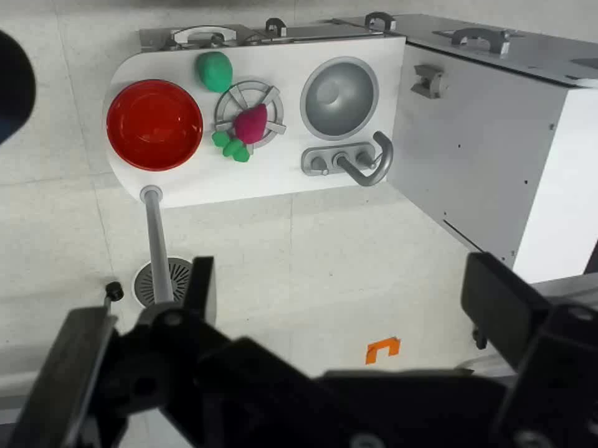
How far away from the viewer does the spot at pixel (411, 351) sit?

205.4 cm

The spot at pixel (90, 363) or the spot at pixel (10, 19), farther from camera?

the spot at pixel (10, 19)

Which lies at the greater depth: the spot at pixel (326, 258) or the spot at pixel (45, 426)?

the spot at pixel (326, 258)

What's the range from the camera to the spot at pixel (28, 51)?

106.8 cm

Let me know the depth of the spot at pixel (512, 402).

8.0 cm

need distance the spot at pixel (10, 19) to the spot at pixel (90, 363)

123.8 cm

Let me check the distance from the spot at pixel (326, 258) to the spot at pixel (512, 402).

158.7 cm

